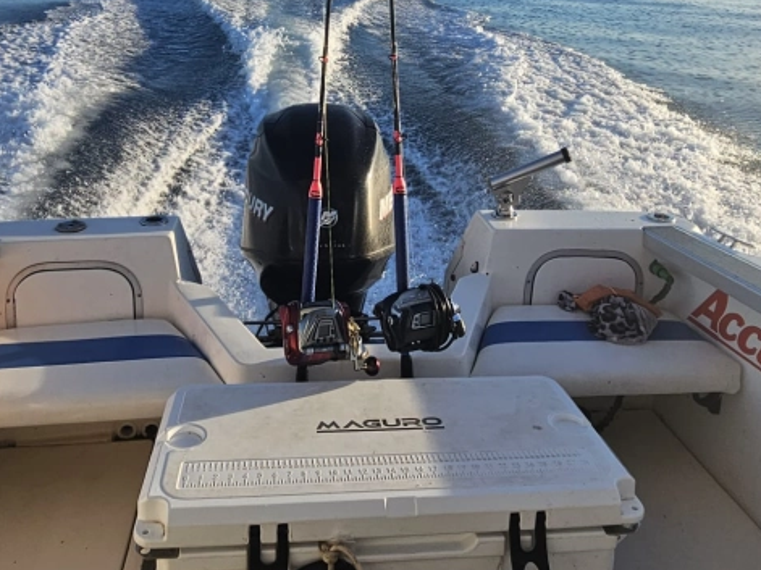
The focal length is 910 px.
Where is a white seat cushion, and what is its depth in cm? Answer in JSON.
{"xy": [605, 359], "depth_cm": 214.1}
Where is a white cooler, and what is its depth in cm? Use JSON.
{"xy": [391, 502], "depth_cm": 130.3}
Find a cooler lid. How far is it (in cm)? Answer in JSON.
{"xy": [378, 459], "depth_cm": 139.7}
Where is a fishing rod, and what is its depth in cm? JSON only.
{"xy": [307, 314], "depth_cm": 177.3}
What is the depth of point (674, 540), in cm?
197.1
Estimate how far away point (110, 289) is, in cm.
237.1
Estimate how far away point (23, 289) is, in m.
2.337
